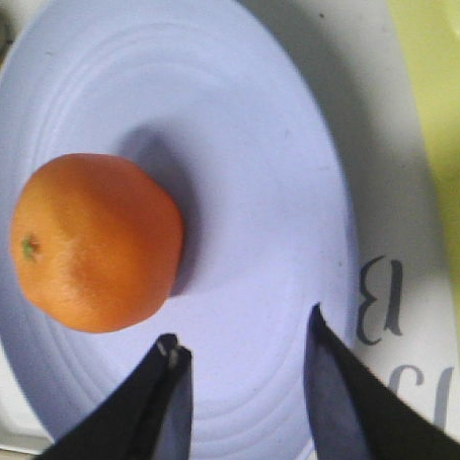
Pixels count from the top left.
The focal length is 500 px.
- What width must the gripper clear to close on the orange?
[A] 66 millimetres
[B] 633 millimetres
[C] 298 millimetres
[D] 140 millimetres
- [A]
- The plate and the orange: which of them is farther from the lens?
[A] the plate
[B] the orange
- [A]
